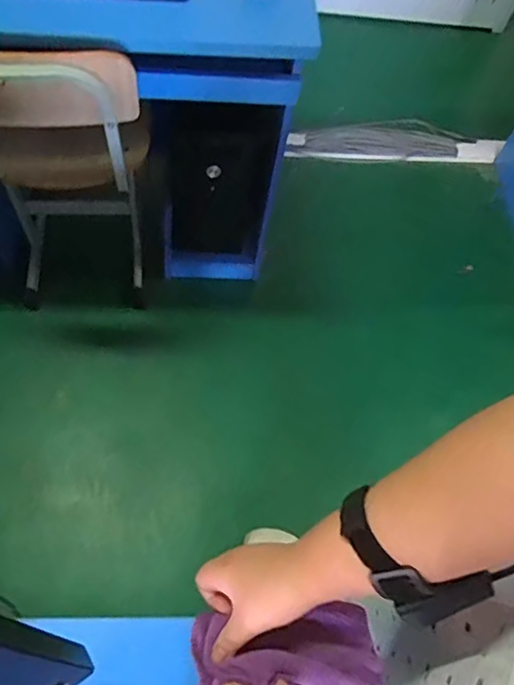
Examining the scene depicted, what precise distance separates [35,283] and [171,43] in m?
0.800

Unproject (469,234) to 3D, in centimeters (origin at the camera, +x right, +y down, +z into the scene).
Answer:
(62.1, -31.8, 167.2)

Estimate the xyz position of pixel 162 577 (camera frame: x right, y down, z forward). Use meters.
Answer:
(-0.204, 0.502, 1.185)

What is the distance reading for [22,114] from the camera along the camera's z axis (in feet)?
2.900

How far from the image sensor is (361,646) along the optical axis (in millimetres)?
480

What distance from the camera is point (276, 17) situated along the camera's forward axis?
0.892 metres

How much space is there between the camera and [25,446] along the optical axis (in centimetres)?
121.9

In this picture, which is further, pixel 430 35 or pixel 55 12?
pixel 430 35

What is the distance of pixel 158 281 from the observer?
1513 mm

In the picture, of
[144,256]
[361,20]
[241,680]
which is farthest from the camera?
[361,20]

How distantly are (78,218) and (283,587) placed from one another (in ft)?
3.879

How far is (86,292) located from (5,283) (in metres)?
0.209

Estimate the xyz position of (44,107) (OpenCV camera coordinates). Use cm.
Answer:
(-34.6, -38.3, 87.1)

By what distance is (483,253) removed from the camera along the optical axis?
5.412 feet

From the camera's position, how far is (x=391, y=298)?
60.03 inches

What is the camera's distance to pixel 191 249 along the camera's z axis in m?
1.442

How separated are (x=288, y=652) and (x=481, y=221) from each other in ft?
5.025

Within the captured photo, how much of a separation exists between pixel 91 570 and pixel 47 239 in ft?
2.674

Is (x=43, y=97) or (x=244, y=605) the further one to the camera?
(x=43, y=97)

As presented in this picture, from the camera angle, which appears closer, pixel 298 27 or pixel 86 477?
pixel 298 27

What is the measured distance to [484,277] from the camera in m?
1.618

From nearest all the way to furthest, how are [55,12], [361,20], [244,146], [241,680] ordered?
[241,680] < [55,12] < [244,146] < [361,20]

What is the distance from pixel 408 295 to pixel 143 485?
2.823 feet
